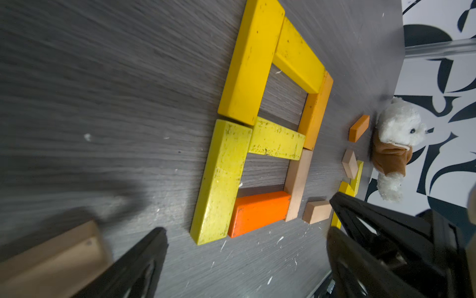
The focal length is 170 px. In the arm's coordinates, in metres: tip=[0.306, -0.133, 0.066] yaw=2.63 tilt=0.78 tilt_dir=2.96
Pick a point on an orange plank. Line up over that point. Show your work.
Orange plank: pixel (258, 210)
Spot straight below the gripper: (207, 207)
Gap right in the picture ≈ 0.055 m
Gap up in the picture ≈ -0.027 m
Picture right, in the arm's axes = (cos(yaw), sin(yaw)) = (cos(2.63), sin(2.63)) = (-0.872, 0.490)
Picture up, in the arm's axes = (-sin(yaw), cos(yaw)) = (-0.490, -0.872)
Move = gap right × picture right + gap up × picture up = 0.055 × (-0.872, 0.490) + (-0.027) × (-0.490, -0.872) = (-0.035, 0.050) m
Goal = tip + move = (0.306, -0.133) + (-0.035, 0.050) = (0.271, -0.083) m
Length of the move = √((-0.035)² + 0.050²) = 0.061 m
Lined up before the move (within 0.02 m)? 0.061 ≥ 0.02, so no
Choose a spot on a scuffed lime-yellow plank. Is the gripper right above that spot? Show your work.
Scuffed lime-yellow plank: pixel (232, 135)
Spot straight below the gripper: (207, 207)
Gap right in the picture ≈ 0.022 m
Gap up in the picture ≈ 0.048 m
Picture right, in the arm's axes = (cos(yaw), sin(yaw)) = (cos(2.63), sin(2.63)) = (-0.872, 0.490)
Picture up, in the arm's axes = (-sin(yaw), cos(yaw)) = (-0.490, -0.872)
Move = gap right × picture right + gap up × picture up = 0.022 × (-0.872, 0.490) + 0.048 × (-0.490, -0.872) = (-0.043, -0.031) m
Goal = tip + move = (0.306, -0.133) + (-0.043, -0.031) = (0.263, -0.164) m
Length of the move = √((-0.043)² + (-0.031)²) = 0.053 m
Lined up (within 0.02 m)? 0.053 ≥ 0.02, so no
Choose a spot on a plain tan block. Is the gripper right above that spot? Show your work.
Plain tan block: pixel (298, 169)
Spot straight below the gripper: (207, 207)
Gap right in the picture ≈ 0.124 m
Gap up in the picture ≈ -0.005 m (measured parallel to the ground, though from here the point appears above the landing spot)
Picture right, in the arm's axes = (cos(yaw), sin(yaw)) = (cos(2.63), sin(2.63)) = (-0.872, 0.490)
Picture up, in the arm's axes = (-sin(yaw), cos(yaw)) = (-0.490, -0.872)
Move = gap right × picture right + gap up × picture up = 0.124 × (-0.872, 0.490) + (-0.005) × (-0.490, -0.872) = (-0.106, 0.065) m
Goal = tip + move = (0.306, -0.133) + (-0.106, 0.065) = (0.200, -0.068) m
Length of the move = √((-0.106)² + 0.065²) = 0.124 m
Lined up (within 0.02 m)? 0.124 ≥ 0.02, so no
